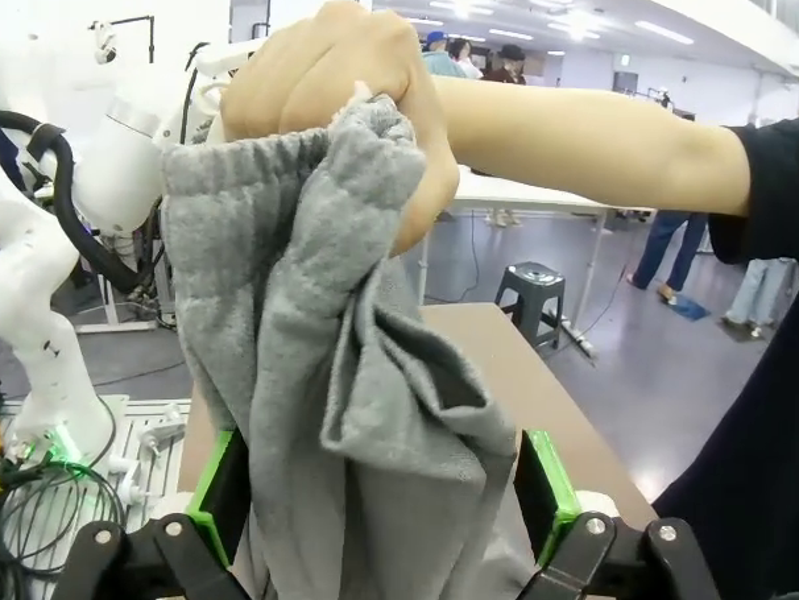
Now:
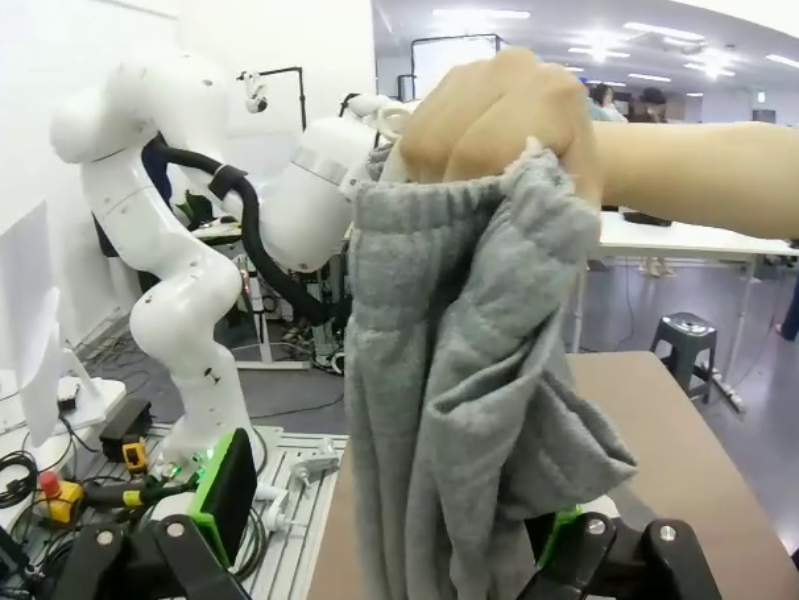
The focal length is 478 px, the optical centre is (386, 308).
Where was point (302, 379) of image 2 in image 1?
[149, 339]
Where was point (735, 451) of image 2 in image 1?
[587, 395]
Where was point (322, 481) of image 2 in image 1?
[171, 449]
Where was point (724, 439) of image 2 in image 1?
[576, 384]
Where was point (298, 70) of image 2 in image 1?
[150, 19]
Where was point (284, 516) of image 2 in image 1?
[138, 488]
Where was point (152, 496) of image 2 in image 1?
[10, 481]
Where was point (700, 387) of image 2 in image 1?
[548, 333]
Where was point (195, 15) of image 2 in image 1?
out of view
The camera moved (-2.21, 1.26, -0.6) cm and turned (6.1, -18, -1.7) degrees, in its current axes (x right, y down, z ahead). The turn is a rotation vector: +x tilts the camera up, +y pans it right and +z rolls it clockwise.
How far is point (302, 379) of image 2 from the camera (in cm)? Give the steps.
In image 1: (149, 339)
Lens distortion: too large to triangulate
Depth ≈ 270.2 cm
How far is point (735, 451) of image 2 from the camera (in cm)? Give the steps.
In image 1: (587, 395)
Lens distortion: too large to triangulate
Depth ≈ 169.0 cm
